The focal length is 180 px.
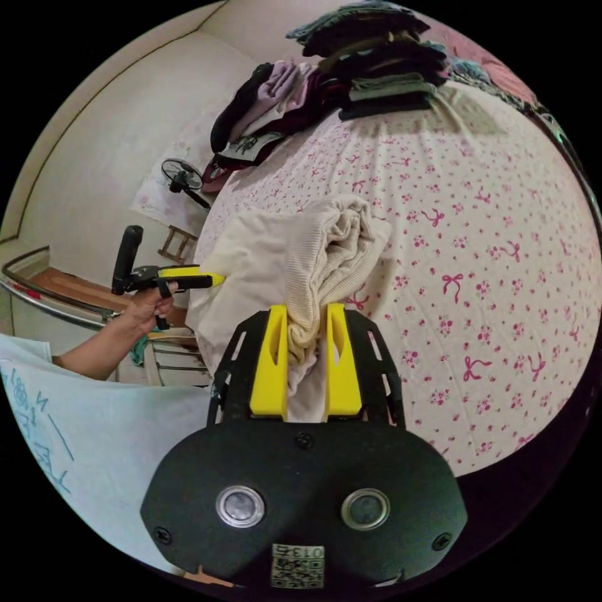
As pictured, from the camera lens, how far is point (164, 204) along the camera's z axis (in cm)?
118.6

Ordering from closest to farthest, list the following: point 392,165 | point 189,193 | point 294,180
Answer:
point 392,165
point 294,180
point 189,193

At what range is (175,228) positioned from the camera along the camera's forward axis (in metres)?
1.330

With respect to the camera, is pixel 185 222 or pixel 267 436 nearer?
pixel 267 436

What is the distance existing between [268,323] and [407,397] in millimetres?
150

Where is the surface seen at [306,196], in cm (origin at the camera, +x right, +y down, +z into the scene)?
(0.9, -20.2, 29.3)

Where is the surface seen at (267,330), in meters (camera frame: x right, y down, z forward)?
(-0.019, 0.014, 0.092)

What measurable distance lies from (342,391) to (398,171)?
300 millimetres

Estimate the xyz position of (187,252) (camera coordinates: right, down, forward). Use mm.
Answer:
(-1162, -527, 1505)

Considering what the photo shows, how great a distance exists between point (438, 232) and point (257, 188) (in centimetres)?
47.1

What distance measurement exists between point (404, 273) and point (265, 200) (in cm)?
36.5

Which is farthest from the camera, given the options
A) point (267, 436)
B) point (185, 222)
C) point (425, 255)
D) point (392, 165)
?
point (185, 222)

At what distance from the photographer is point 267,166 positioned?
0.449 m

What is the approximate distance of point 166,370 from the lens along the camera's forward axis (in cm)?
55.1

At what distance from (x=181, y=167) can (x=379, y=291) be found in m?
1.669

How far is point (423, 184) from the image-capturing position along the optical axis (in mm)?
170

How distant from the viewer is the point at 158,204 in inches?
45.09

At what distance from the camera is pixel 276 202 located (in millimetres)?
347

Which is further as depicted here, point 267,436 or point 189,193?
point 189,193

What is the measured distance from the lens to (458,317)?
12.7 cm

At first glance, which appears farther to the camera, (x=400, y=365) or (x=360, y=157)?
(x=360, y=157)

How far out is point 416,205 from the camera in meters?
0.173

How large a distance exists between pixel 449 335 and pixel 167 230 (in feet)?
6.542
